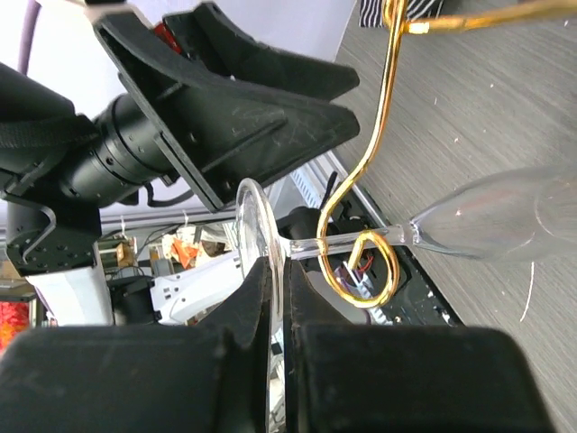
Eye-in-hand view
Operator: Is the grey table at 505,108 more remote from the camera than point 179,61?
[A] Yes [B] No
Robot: [A]
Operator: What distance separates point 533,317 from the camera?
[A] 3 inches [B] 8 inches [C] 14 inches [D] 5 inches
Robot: [C]
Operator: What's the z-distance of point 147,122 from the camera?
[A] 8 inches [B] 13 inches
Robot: [A]
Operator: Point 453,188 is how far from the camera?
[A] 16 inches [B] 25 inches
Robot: [A]
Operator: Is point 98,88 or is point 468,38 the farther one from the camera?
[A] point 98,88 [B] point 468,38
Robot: [A]
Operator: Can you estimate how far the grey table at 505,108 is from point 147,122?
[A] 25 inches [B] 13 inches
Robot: [B]
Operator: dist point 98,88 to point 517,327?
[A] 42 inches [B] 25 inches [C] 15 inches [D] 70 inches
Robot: [B]
